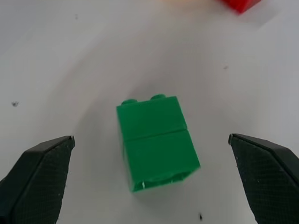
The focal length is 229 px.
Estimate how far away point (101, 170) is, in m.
0.12
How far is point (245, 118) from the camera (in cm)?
14.6
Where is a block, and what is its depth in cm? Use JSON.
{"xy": [156, 142], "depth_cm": 10.7}
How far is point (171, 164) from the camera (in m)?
0.10
